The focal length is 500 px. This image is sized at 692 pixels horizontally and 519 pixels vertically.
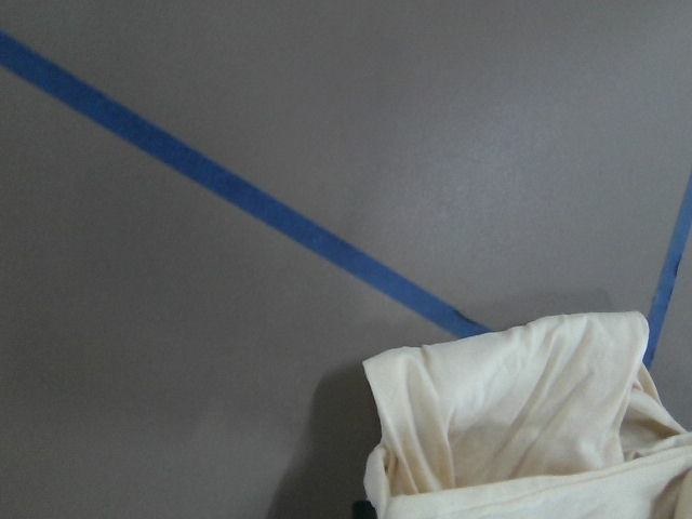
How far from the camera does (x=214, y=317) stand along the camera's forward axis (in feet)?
0.58

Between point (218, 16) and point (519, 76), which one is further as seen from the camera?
point (519, 76)

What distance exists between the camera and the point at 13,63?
6.53 inches

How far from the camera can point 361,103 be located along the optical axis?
20.5 cm

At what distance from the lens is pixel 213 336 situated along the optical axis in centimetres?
17.5

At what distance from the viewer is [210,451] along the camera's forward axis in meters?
0.17

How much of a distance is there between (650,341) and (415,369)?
135 mm

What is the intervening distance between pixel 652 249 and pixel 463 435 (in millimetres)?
140

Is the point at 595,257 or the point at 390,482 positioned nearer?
the point at 390,482

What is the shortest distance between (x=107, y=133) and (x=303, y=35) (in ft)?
0.28

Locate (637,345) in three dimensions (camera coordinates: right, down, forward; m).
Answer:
(0.124, 0.035, 0.214)

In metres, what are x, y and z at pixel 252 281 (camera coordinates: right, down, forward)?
(-0.034, 0.007, 0.182)

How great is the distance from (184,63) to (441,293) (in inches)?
5.20

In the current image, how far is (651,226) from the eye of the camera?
0.25 m

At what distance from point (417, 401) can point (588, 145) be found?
153 mm

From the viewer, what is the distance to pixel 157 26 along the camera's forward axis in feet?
0.60

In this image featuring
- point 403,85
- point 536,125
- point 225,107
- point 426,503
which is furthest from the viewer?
point 536,125

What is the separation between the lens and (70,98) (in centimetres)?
17.1

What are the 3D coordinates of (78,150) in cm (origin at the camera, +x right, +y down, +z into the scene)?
(-9.0, -3.8, 16.9)

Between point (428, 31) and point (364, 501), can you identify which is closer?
point (364, 501)

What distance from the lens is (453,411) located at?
0.602ft

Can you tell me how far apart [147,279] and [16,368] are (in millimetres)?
47

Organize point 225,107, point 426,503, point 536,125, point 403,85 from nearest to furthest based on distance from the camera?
point 426,503 < point 225,107 < point 403,85 < point 536,125
